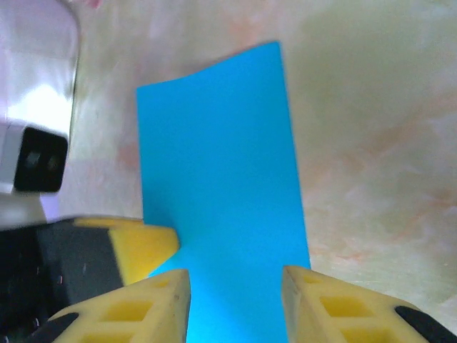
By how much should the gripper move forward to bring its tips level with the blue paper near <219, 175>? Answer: 88 mm
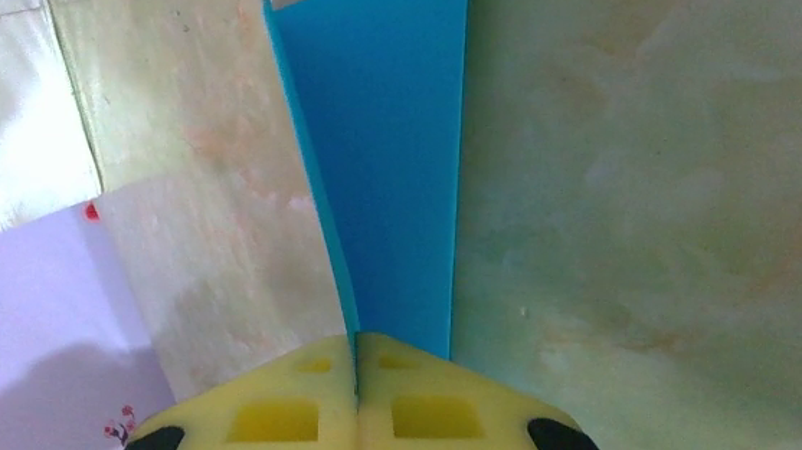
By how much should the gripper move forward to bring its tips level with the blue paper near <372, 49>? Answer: 24 mm
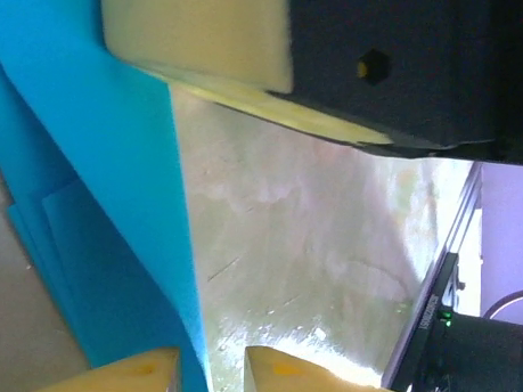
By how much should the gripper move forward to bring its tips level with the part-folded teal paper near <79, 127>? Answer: 14 mm
